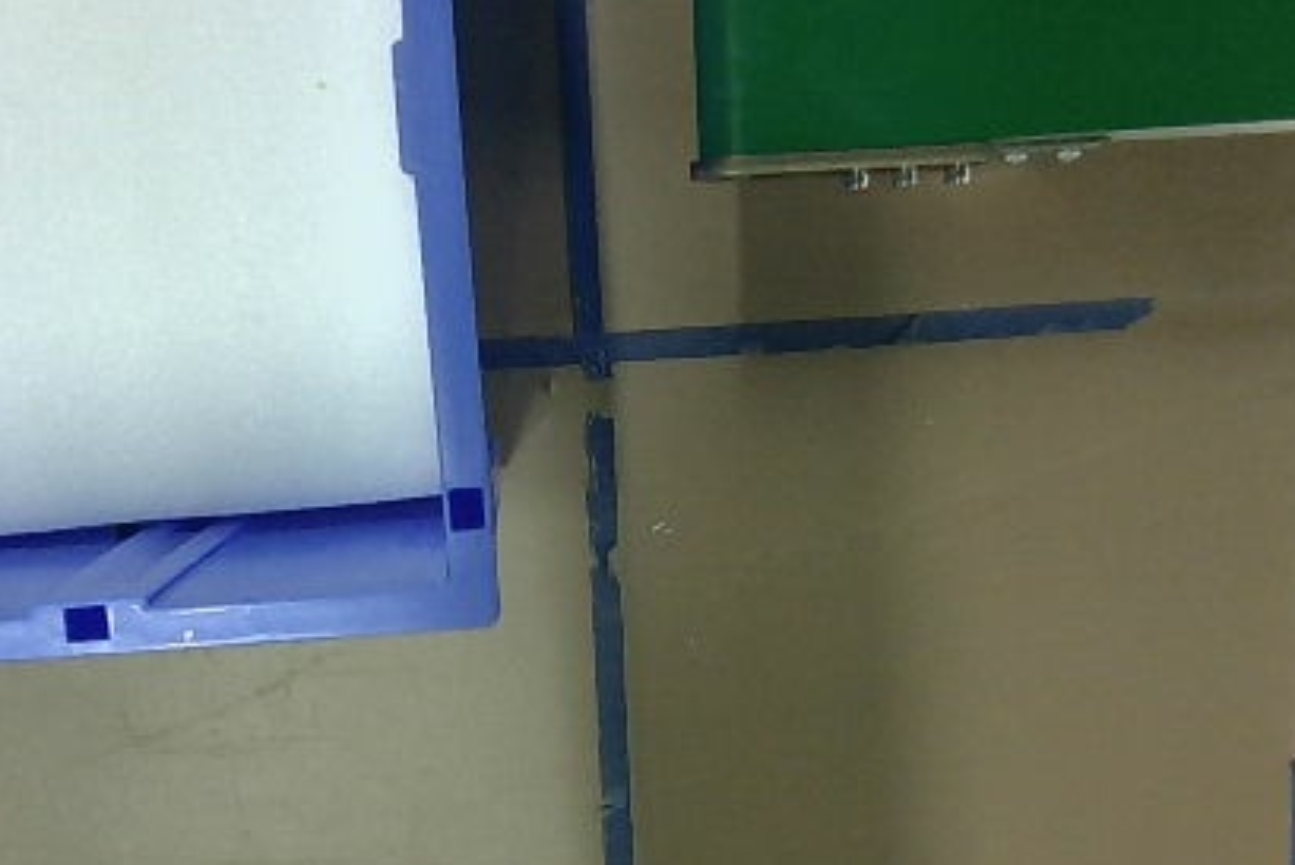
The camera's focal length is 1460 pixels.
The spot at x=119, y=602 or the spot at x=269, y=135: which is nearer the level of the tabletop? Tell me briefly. It's the spot at x=269, y=135.
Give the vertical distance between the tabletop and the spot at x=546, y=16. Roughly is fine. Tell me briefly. Its height is 0.00 m.
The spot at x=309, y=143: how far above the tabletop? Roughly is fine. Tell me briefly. Its height is 0.04 m.
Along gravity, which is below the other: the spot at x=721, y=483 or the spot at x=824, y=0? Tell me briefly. It's the spot at x=721, y=483.
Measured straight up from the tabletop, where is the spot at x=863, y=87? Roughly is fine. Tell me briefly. Its height is 0.07 m.
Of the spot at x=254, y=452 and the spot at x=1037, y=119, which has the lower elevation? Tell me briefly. It's the spot at x=254, y=452.
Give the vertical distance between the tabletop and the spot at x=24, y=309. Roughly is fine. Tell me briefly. Its height is 0.04 m.
